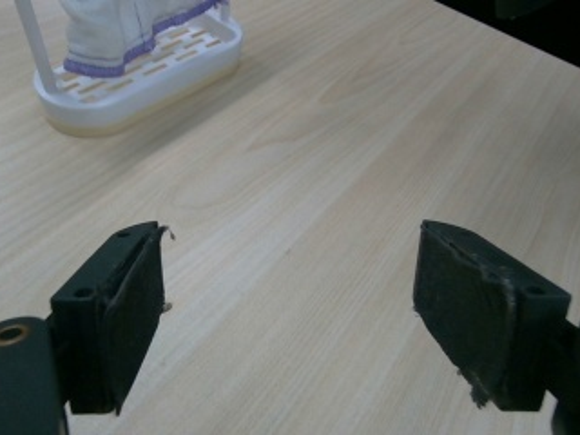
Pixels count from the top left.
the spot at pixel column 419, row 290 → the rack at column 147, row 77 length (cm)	25.7
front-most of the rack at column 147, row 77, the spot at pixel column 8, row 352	spot at pixel column 8, row 352
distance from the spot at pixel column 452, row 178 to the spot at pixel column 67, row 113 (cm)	26.8
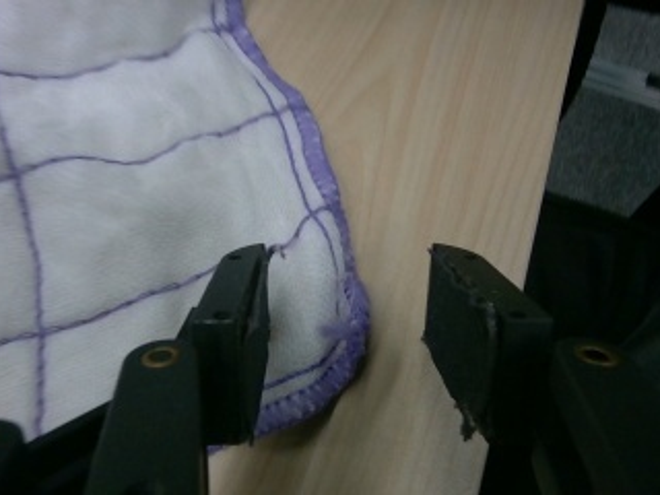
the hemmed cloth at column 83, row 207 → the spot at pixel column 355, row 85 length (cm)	10.1
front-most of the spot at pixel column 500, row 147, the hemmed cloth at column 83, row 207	hemmed cloth at column 83, row 207
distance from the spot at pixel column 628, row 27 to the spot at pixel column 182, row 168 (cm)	153.1
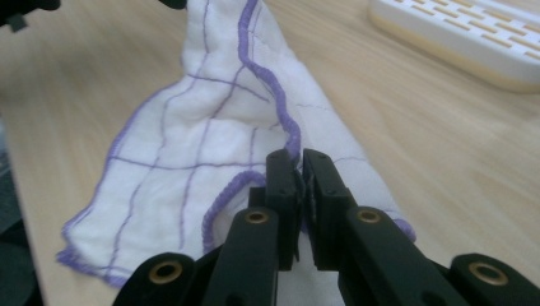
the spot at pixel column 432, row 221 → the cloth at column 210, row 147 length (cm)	15.5
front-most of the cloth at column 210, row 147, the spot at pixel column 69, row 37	cloth at column 210, row 147
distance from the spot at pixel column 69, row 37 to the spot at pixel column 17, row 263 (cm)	25.5
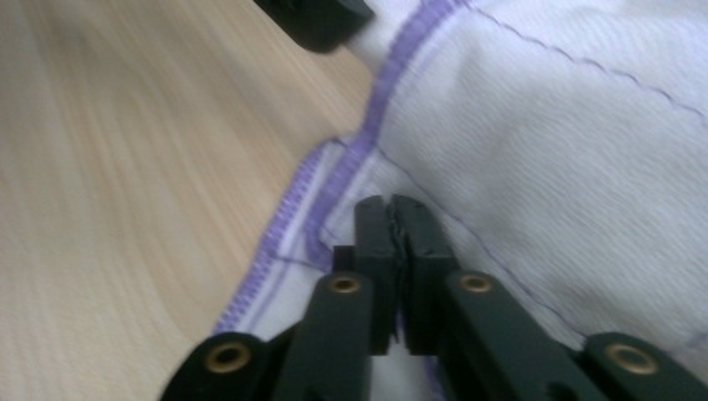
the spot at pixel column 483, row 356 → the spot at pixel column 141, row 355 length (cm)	10.5
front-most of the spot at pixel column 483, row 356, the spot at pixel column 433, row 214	spot at pixel column 483, row 356
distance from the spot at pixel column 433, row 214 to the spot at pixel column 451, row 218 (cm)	0.5
